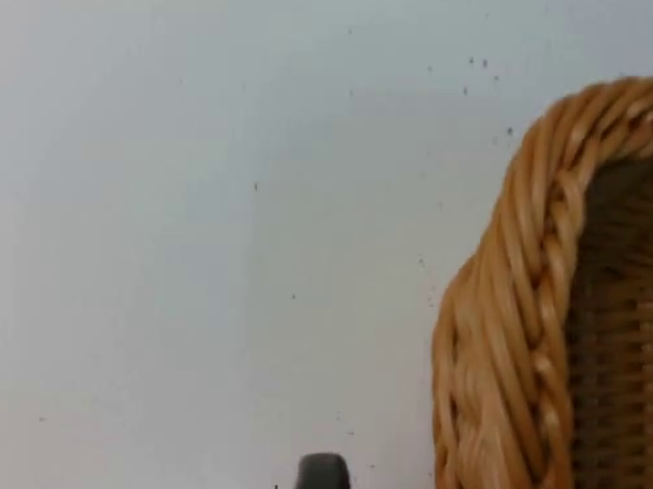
Question: depth from camera for pixel (324,232)
Tell me briefly.
Answer: Depth: 0.216 m.

Question: i need the depth for pixel (450,0)
Tell me briefly.
Answer: Close to 0.243 m.

Question: Pixel (317,203) and pixel (249,220): distance? Tell me briefly.
Answer: Close to 0.020 m.

